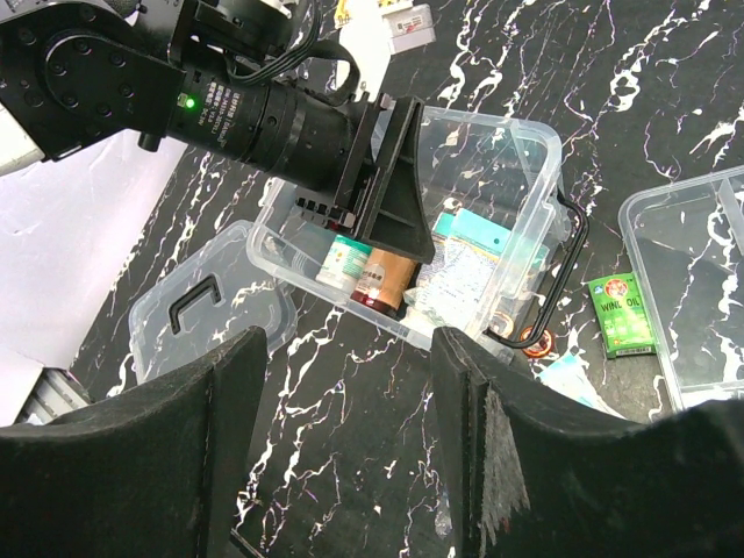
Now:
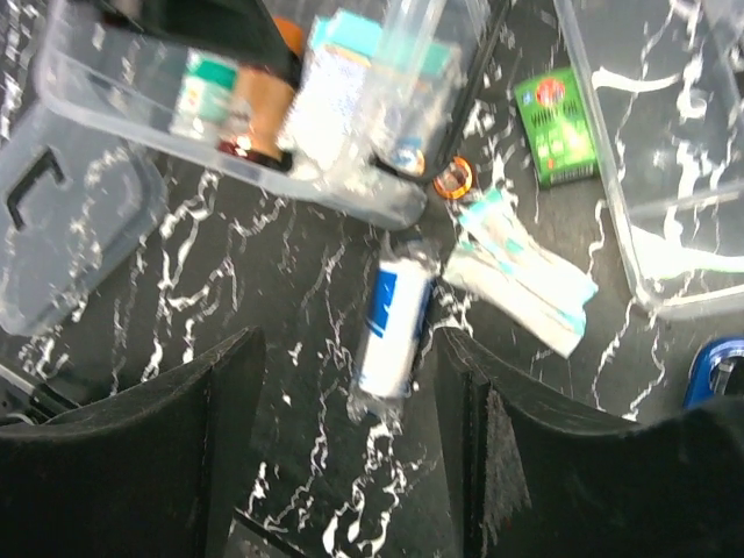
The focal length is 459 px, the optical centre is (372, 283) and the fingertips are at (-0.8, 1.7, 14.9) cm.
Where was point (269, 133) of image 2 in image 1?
[393, 289]
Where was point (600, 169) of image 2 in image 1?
[656, 349]
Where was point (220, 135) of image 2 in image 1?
[356, 287]
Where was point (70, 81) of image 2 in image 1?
[263, 242]
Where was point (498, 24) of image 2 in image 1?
[582, 234]
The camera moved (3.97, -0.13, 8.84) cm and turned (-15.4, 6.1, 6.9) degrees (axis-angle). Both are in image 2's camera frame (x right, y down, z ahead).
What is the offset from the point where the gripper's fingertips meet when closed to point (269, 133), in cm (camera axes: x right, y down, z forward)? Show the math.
Match in image 1: (393, 289)
Lens distortion: small
With the camera's turn undone = (393, 289) rotated by (15.4, -6.1, -6.9) degrees = (337, 163)
Shift in x = 337 − 269 = 68 px
Pixels from centre = 337 − 372 = -35 px
Depth = (focal length × move right − pixels from centre × move ahead) / shift = (459 × 3.97 − (-35) × 8.84) / 68 = (1822.23 − (-309.4)) / 68 = 2131.63 / 68 = 31.3 cm
Right of the camera = (x − centre x) × depth / focal length = (269 − 372) × 31.3 / 459 = -7.0 cm
Down from the camera = (y − centre y) × depth / focal length = (133 − 283) × 31.3 / 459 = -10.2 cm
Offset = (right, down, depth) − fingertips = (-7.0, -10.2, 31.3) − (-0.8, 1.7, 14.9) = (-6.2, -11.9, 16.4) cm
Is that point where the fingertips would close? no
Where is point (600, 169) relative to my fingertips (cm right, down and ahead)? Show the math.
Match in image 1: (656, 349)
Lens distortion: small, but the point shifts too little to triangulate reliably
Estimated depth ≈ 24.3 cm
Right of the camera = (x − centre x) × depth / focal length = (600 − 372) × 24.3 / 459 = 12.1 cm
Down from the camera = (y − centre y) × depth / focal length = (169 − 283) × 24.3 / 459 = -6.0 cm
Offset = (right, down, depth) − fingertips = (12.1, -6.0, 24.3) − (-0.8, 1.7, 14.9) = (12.9, -7.7, 9.4) cm
Is that point where the fingertips would close? no
